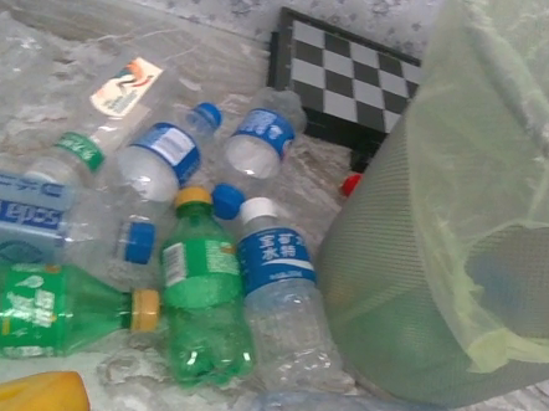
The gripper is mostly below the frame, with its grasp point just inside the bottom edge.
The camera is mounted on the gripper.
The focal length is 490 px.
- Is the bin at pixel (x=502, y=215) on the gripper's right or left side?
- Right.
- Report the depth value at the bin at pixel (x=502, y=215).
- 211 mm.
